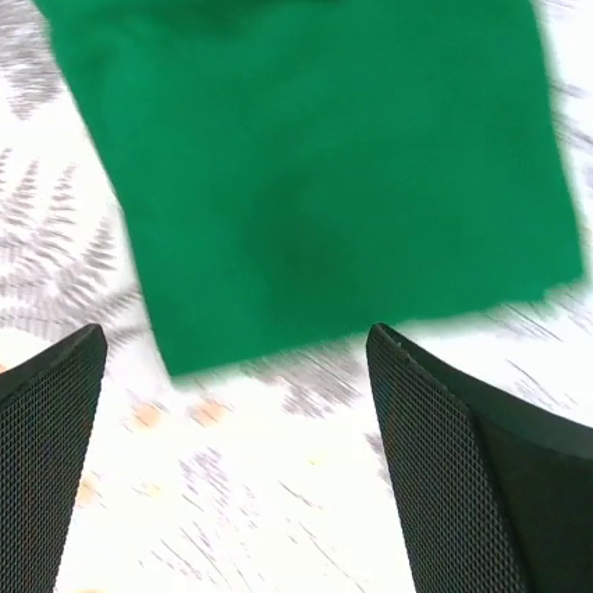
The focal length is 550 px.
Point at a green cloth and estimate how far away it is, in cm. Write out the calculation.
Position in the image: (333, 164)
Opposite edges: (102, 160), (546, 81)
Size in pixels = sqrt((546 - 102)^2 + (160 - 81)^2) = 451 px
True size ≈ 21.8 cm
Distance = focal length * true size / size in pixels = 550 * 21.8 / 451 = 26.6 cm
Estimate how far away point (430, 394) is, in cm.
10.0
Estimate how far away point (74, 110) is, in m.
0.29
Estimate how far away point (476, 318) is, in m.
0.28
